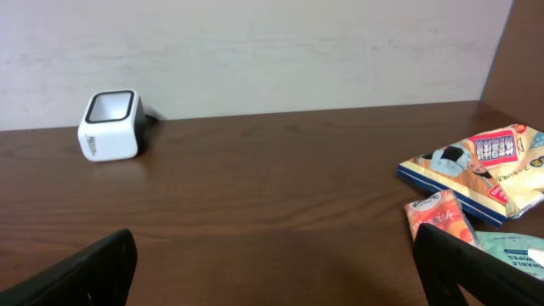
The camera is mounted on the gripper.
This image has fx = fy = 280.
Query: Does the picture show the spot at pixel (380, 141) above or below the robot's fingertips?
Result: above
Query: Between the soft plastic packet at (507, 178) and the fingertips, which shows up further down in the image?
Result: the fingertips
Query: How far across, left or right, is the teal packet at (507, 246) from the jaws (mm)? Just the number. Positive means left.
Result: -229
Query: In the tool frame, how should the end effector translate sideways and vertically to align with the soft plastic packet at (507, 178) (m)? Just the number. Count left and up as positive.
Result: (-0.315, -0.113)
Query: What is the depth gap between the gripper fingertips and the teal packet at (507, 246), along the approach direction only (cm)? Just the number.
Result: 13.2
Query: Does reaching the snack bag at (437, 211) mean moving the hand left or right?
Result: right
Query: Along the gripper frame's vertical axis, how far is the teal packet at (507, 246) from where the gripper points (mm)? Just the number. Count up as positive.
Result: -122
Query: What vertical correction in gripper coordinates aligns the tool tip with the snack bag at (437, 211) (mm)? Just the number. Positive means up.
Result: -113
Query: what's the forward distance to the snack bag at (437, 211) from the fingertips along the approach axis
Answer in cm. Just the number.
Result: 17.5
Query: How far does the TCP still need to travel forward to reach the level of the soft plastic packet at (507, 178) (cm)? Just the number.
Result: 24.7
